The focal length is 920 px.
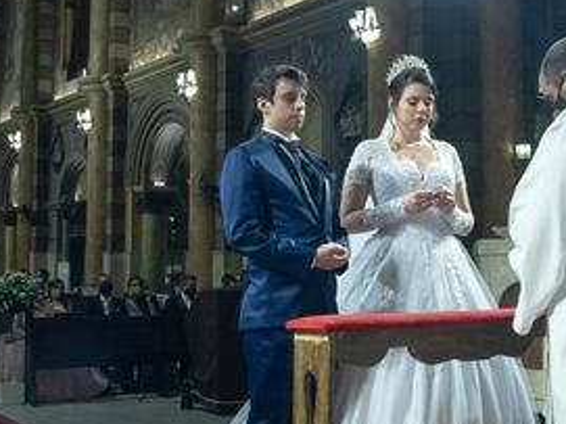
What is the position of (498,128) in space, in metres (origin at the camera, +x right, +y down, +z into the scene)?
(2.42, -0.94, 10.36)

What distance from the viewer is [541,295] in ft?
8.56

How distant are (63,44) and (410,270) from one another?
18.7 meters

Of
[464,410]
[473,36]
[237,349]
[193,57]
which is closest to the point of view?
[464,410]

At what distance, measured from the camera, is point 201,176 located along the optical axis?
14.4 meters

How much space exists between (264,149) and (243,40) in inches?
441

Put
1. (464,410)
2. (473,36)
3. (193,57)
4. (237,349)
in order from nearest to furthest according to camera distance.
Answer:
1. (464,410)
2. (237,349)
3. (473,36)
4. (193,57)

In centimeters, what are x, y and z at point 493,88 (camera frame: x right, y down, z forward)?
(239, -140, 1042)

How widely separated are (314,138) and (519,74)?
10.9 ft

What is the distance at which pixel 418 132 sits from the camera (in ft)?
12.7

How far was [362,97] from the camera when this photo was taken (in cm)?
1191

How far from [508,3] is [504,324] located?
832 cm

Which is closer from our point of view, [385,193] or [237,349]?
[385,193]

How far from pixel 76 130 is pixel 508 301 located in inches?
535

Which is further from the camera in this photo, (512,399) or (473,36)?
(473,36)

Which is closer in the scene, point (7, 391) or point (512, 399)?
point (512, 399)

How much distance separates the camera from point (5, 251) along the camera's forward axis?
23577 mm

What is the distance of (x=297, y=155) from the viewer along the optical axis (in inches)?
141

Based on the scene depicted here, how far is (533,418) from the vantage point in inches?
150

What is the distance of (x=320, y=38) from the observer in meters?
12.9

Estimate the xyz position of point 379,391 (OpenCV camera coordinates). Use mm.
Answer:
(372, 696, 3574)

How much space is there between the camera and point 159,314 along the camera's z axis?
9.09 m

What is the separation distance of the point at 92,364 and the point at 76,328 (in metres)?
0.38
